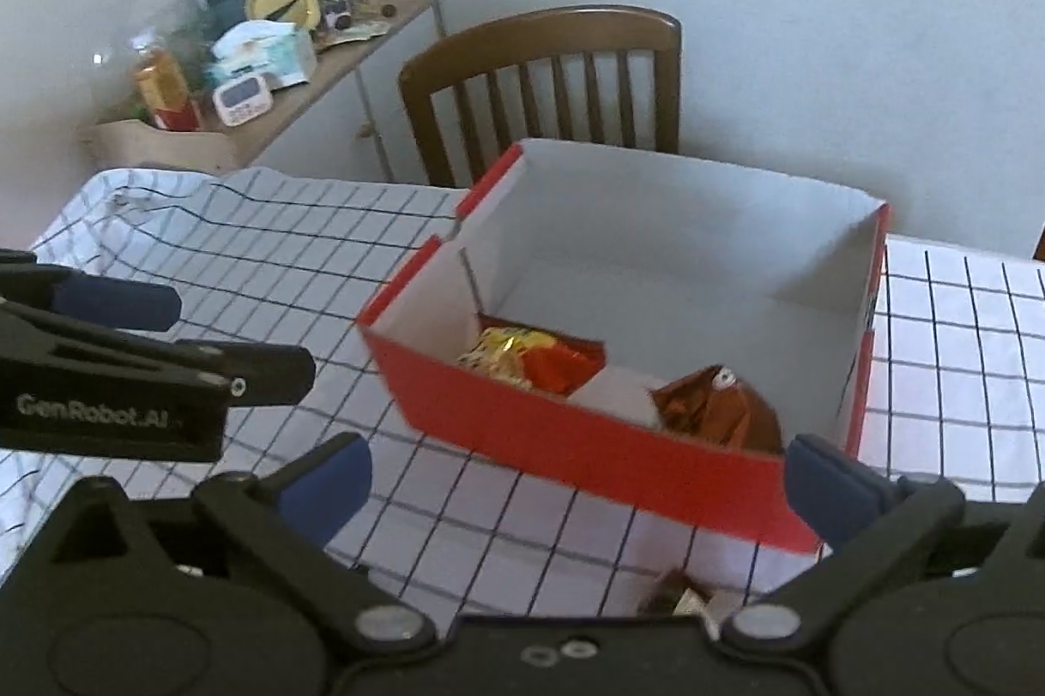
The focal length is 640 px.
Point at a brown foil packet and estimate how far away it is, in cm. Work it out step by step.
Location: (711, 405)
Opposite edges: (661, 388), (778, 421)
Apparent size = √((778 - 661)² + (421 - 388)²) = 122 px
Real size ≈ 7.1 cm
Distance from the camera = focal length × real size / apparent size = 640 × 7.1 / 122 = 37.2 cm
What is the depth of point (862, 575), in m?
0.063
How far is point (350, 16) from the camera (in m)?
1.043
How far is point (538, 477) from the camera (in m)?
0.390
